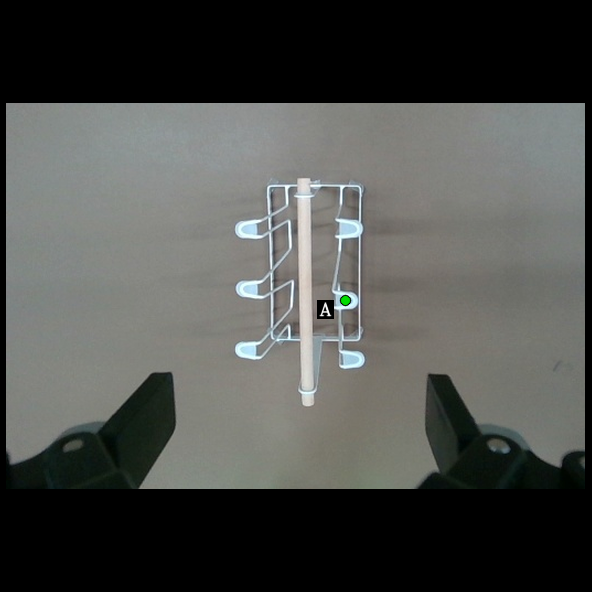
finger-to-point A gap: 0.306 m
